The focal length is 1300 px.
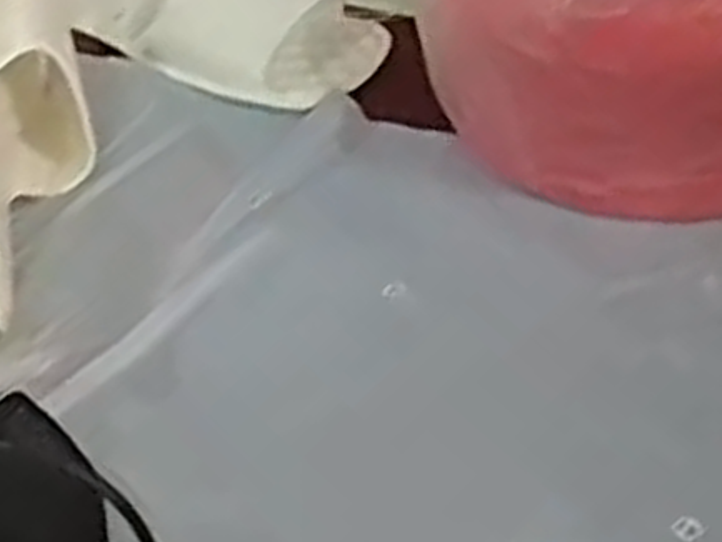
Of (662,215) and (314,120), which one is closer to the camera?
(662,215)

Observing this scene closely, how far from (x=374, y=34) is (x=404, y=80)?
3.9cm

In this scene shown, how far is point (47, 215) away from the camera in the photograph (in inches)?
30.56

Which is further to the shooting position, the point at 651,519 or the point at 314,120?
the point at 314,120

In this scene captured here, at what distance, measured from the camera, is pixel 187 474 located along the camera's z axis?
63.6 cm

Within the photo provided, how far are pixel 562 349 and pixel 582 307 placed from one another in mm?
33

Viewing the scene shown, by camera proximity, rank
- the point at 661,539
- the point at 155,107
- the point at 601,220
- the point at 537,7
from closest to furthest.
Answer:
the point at 661,539, the point at 537,7, the point at 601,220, the point at 155,107

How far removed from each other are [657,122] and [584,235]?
0.295ft

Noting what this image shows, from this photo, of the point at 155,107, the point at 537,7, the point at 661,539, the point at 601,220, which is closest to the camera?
the point at 661,539

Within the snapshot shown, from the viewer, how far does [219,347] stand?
2.309ft

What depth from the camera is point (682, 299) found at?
2.347 feet

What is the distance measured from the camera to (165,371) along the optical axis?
0.693 m

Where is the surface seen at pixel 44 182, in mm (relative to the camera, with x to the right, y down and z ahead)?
(-201, -56, 825)

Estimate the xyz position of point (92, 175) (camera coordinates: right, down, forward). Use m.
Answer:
(-0.165, -0.059, 0.801)

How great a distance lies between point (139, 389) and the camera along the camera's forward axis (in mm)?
680

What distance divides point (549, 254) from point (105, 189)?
10.56 inches

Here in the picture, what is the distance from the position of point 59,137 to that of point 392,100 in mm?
233

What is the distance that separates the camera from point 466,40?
0.737m

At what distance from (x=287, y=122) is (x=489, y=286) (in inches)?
7.73

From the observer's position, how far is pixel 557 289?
72.3 cm

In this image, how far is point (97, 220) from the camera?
771 millimetres

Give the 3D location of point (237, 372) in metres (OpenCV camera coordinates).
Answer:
(-0.065, 0.053, 0.689)

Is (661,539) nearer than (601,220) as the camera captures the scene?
Yes
